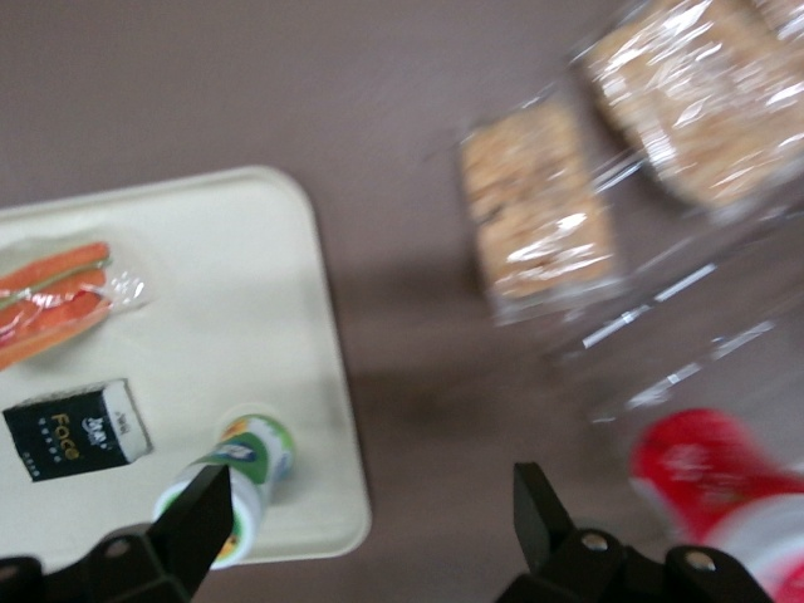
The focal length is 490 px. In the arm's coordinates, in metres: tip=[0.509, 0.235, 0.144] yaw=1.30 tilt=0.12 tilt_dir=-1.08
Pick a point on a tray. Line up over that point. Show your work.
Tray: at (235, 338)
Going straight down, the gripper lands at: (414, 333)
Gap right in the picture ≈ -0.118 m
Gap up in the picture ≈ -0.003 m
Picture right, in the arm's axes = (cos(yaw), sin(yaw)) = (cos(1.30), sin(1.30)) = (0.267, 0.964)
Picture up, in the arm's axes = (-sin(yaw), cos(yaw)) = (-0.964, 0.267)
Move = gap right × picture right + gap up × picture up = -0.118 × (0.267, 0.964) + (-0.003) × (-0.964, 0.267) = (-0.029, -0.115) m
Goal = tip + move = (0.509, 0.235) + (-0.029, -0.115) = (0.480, 0.120) m
Distance to move = √((-0.029)² + (-0.115)²) = 0.119 m
Already lined up (within 0.02 m)? 0.119 ≥ 0.02, so no
